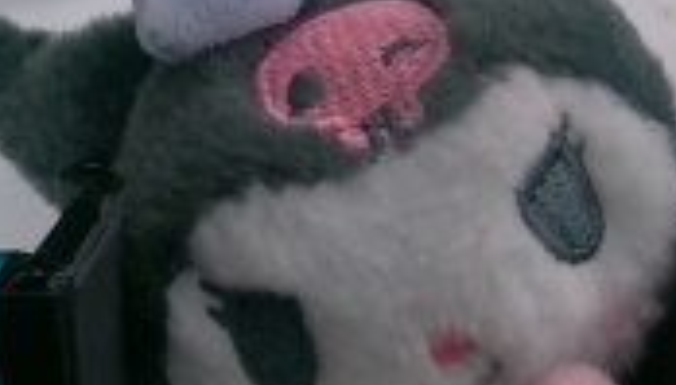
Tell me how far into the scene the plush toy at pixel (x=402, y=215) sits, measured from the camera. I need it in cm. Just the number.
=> 8.1
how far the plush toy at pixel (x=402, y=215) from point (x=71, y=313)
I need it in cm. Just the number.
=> 3.2
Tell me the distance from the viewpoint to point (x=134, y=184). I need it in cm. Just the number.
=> 9.0
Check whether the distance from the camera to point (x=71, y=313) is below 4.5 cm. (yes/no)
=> no
